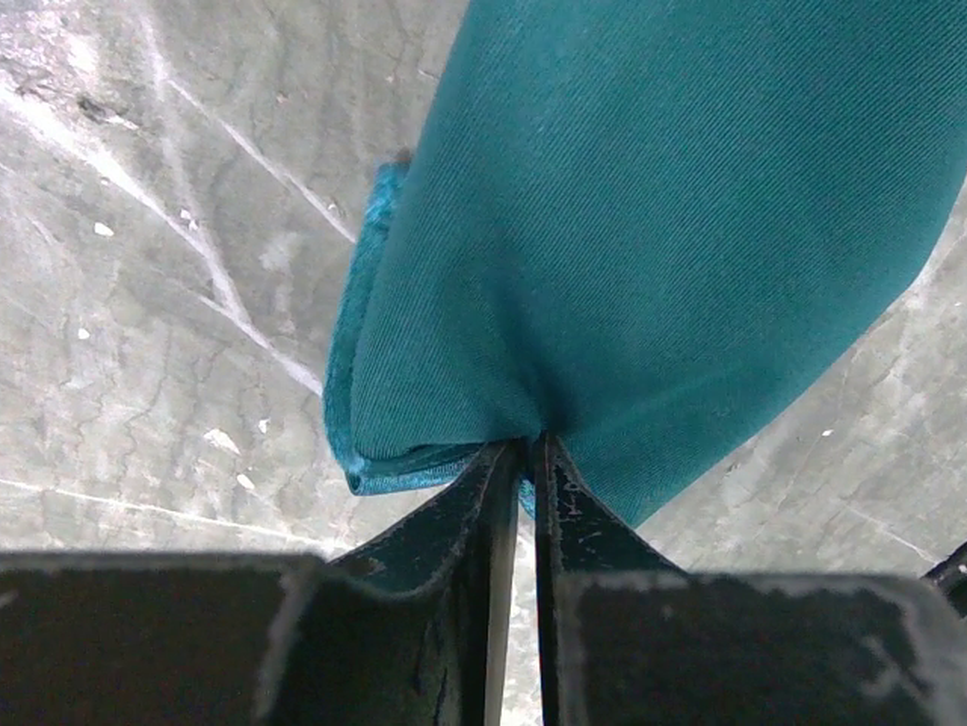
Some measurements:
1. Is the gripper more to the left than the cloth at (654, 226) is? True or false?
true
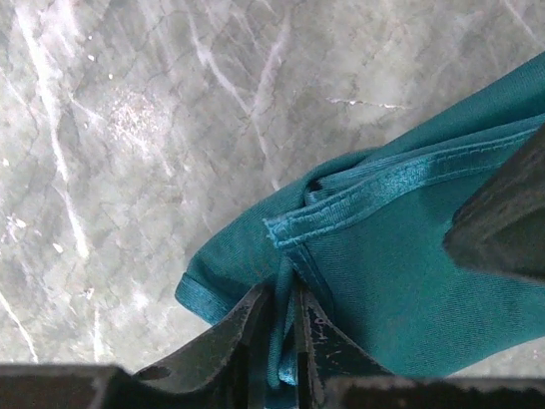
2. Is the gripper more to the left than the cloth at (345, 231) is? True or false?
true
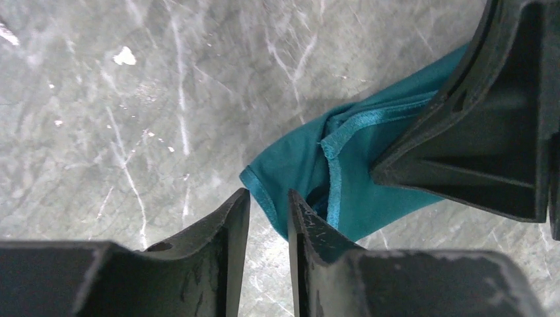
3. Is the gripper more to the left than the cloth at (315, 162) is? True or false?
true
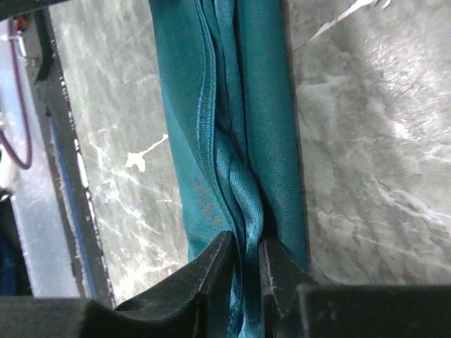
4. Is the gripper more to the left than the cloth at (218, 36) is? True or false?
false
